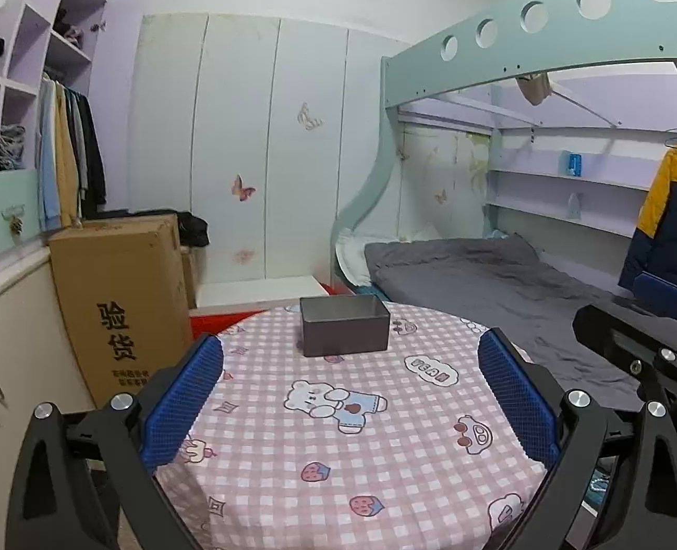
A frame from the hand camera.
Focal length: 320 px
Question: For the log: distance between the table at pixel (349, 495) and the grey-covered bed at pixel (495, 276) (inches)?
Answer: Roughly 54.4 inches

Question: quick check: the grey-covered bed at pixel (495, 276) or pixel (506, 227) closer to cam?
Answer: The grey-covered bed at pixel (495, 276)

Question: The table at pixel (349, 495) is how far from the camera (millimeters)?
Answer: Roughly 264 millimeters

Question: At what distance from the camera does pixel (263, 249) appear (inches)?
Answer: Roughly 66.6 inches

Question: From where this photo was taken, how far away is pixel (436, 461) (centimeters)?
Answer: Roughly 30.2 centimeters

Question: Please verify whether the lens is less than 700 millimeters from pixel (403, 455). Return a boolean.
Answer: True

